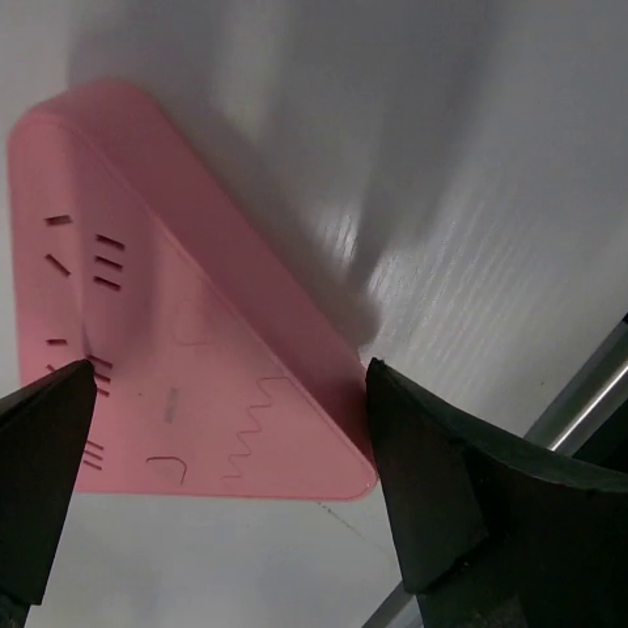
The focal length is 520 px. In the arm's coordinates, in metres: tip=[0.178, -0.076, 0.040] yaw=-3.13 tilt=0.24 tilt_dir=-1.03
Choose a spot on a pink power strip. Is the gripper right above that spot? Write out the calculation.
Pink power strip: at (230, 386)
Spot straight below the gripper: (227, 375)
Error right in the image ≈ 0.003 m
Error up in the image ≈ 0.006 m (measured in the arm's xy plane; from this camera angle, the point appears below the landing spot)
Image right, in the arm's axes = (cos(yaw), sin(yaw)) = (cos(-3.13), sin(-3.13)) = (-1.000, -0.012)
Image up, in the arm's axes = (-sin(yaw), cos(yaw)) = (0.012, -1.000)
Move = error right · image right + error up · image up = 0.003 · (-1.000, -0.012) + 0.006 · (0.012, -1.000) = (-0.003, -0.006) m
New position = tip + move = (0.178, -0.076) + (-0.003, -0.006) = (0.175, -0.082) m
Distance to move = √((-0.003)² + (-0.006)²) = 0.007 m
Lined up (within 0.02 m)? 0.007 < 0.02, so yes
